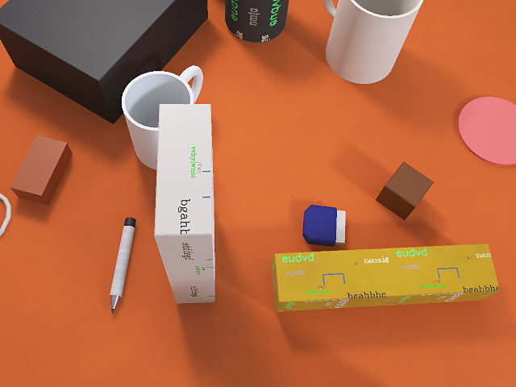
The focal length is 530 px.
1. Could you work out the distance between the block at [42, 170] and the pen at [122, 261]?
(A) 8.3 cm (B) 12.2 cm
B
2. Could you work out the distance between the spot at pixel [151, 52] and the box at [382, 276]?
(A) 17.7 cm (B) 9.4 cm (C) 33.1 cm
C
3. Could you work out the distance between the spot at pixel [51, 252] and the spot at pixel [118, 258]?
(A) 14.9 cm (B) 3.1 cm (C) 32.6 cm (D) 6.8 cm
D
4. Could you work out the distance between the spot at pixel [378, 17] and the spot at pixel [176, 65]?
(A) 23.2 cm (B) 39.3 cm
A
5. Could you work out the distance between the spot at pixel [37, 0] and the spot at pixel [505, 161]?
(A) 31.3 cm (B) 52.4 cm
B
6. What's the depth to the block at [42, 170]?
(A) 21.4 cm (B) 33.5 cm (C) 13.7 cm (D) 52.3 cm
D
